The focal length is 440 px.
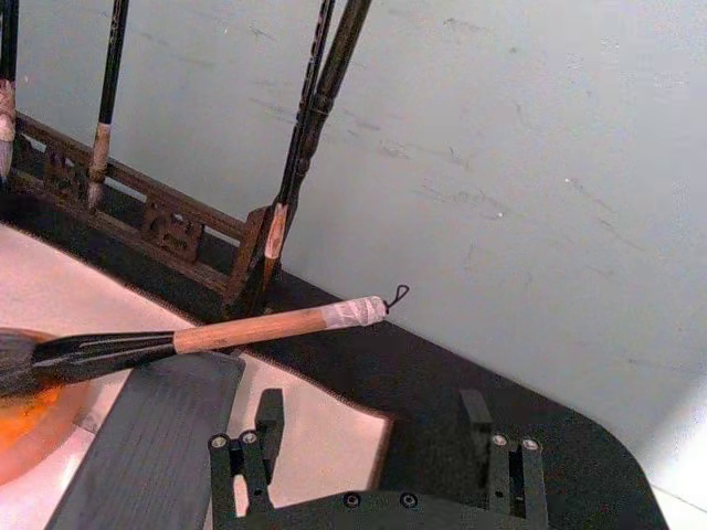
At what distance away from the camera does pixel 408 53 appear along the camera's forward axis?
383 millimetres

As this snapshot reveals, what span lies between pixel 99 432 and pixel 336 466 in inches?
5.78

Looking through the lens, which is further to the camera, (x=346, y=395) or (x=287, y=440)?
(x=346, y=395)

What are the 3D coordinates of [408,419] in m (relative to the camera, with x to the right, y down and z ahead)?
(0.047, 0.125, 0.354)

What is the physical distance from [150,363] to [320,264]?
0.26m

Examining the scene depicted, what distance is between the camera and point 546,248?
41.0cm

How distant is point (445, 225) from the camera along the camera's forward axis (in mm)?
429

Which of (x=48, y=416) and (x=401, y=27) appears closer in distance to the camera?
(x=48, y=416)

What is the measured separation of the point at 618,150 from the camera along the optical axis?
1.197ft

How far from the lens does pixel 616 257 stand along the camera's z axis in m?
0.40

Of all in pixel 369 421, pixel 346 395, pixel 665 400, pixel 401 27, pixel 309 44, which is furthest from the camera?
pixel 665 400

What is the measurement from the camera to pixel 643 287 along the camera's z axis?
398 mm

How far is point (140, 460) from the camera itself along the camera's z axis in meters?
0.21

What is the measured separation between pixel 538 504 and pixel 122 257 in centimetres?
37.8

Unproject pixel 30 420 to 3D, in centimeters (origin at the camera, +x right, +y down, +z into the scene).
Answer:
(-16.3, 7.9, 21.9)

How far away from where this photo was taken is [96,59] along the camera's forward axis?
1.536 feet

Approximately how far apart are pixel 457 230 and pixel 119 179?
29.6 centimetres

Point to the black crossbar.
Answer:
[366,512]
